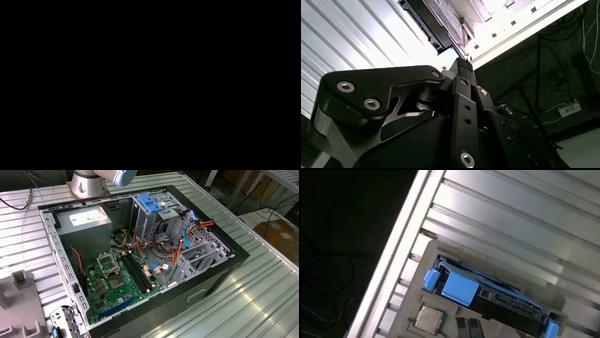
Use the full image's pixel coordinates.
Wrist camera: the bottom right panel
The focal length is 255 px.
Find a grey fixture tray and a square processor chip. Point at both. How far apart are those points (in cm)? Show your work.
Grey fixture tray: pixel (417, 291), depth ≈ 35.8 cm
Square processor chip: pixel (430, 318), depth ≈ 34.9 cm
Gap across the image ≈ 4.1 cm
Depth gap = 35.8 - 34.9 = 0.9 cm
Total distance = √(gap across the image² + depth gap²) = √(4.1² + 0.9²) = 4.2 cm
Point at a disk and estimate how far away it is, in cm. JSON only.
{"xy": [493, 296], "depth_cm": 21.5}
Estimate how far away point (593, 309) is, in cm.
37.6
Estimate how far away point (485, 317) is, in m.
0.214
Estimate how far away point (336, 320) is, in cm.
119.3
